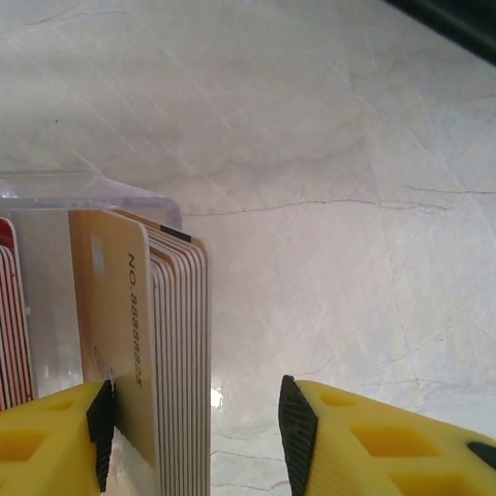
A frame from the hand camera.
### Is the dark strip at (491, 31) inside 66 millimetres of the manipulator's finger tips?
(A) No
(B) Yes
(A)

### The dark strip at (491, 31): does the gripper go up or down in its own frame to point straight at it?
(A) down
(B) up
(B)

